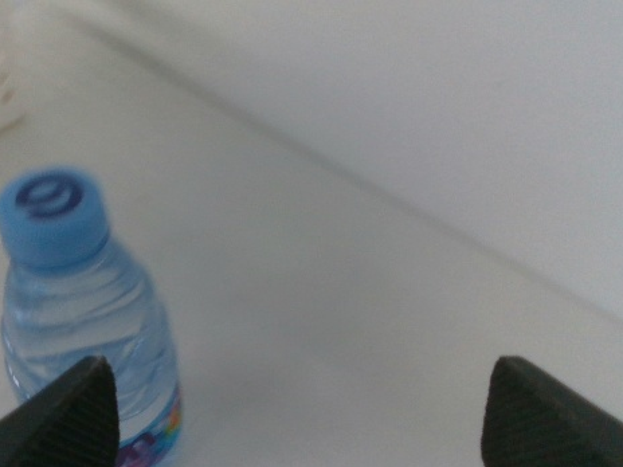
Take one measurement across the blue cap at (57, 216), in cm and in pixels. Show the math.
Physical size ≈ 3.3 cm
Edge pixels: (1, 230), (102, 206)
Size in the image = √((102 − 1)² + (230 − 206)²) = 104 px
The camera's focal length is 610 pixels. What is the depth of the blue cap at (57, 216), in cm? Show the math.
Distance from the camera = focal length × physical size ÷ size in the image = 610 × 3.3 ÷ 104 = 19.4 cm
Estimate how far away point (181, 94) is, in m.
0.529
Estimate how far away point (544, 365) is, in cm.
37.5
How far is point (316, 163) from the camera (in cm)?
47.4
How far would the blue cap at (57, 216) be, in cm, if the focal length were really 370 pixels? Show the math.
Distance from the camera = focal length × physical size ÷ size in the image = 370 × 3.3 ÷ 104 = 11.7 cm
